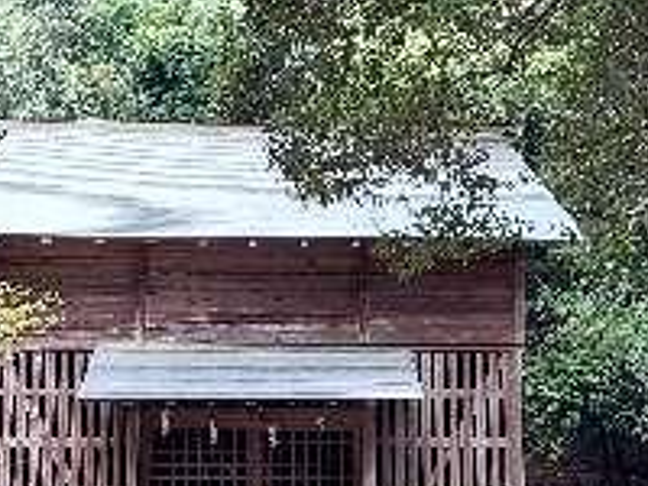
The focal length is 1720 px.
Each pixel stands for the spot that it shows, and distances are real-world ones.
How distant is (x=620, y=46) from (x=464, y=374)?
8702mm

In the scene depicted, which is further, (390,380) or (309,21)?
(390,380)

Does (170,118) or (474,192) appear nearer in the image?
(474,192)

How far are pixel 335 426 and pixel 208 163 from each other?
4047 mm

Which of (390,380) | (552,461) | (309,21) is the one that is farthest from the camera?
(552,461)

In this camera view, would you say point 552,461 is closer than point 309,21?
No

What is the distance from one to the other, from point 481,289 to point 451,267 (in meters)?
0.40

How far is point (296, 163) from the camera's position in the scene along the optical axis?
9758 millimetres

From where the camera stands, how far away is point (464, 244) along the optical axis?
419 inches

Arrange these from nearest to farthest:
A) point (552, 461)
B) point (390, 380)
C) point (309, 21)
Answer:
point (309, 21), point (390, 380), point (552, 461)

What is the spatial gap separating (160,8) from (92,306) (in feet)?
24.3

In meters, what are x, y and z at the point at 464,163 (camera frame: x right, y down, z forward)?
(0.82, -0.46, 10.10)

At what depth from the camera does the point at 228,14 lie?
22841 mm

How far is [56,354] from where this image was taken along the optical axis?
17729 mm

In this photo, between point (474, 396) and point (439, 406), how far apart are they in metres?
0.39

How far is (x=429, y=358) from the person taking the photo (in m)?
17.9

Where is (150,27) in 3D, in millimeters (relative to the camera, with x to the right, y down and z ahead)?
(-2406, -2980, 23977)

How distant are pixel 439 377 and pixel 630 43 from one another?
8.77m

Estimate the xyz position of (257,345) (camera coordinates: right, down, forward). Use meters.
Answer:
(-0.68, 1.05, 17.68)

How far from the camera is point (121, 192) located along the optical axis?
60.1ft

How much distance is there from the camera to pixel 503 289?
58.8ft

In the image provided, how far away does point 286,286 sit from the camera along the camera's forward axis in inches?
703

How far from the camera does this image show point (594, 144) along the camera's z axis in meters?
10.2
